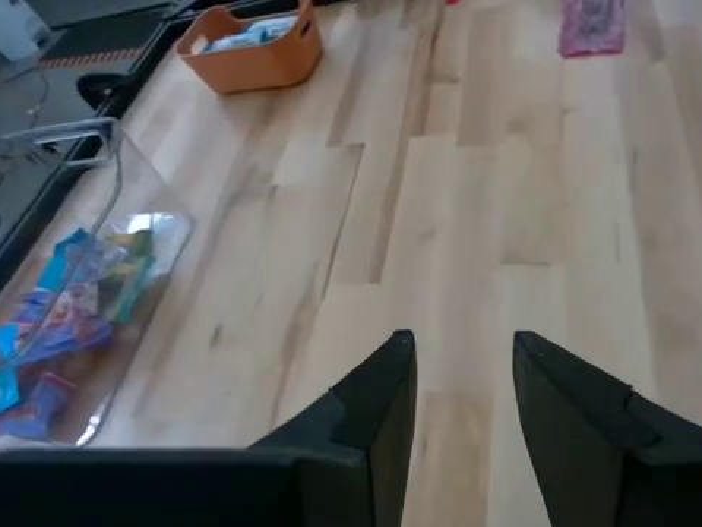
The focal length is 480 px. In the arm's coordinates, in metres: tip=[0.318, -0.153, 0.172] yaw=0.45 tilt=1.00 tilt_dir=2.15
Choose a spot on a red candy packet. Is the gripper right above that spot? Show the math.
Red candy packet: at (591, 35)
Spot straight below the gripper: (510, 499)
Offset right in the image ≈ 0.121 m
Offset up in the image ≈ 0.389 m
Image right, in the arm's axes = (cos(yaw), sin(yaw)) = (cos(0.45), sin(0.45)) = (0.900, 0.435)
Image up, in the arm's axes = (-sin(yaw), cos(yaw)) = (-0.435, 0.900)
Move = offset right · image right + offset up · image up = 0.121 · (0.900, 0.435) + 0.389 · (-0.435, 0.900) = (-0.060, 0.403) m
New position = tip + move = (0.318, -0.153) + (-0.060, 0.403) = (0.258, 0.250) m
Distance to move = √((-0.060)² + 0.403²) = 0.407 m
Lined up (within 0.02 m)? 0.407 ≥ 0.02, so no
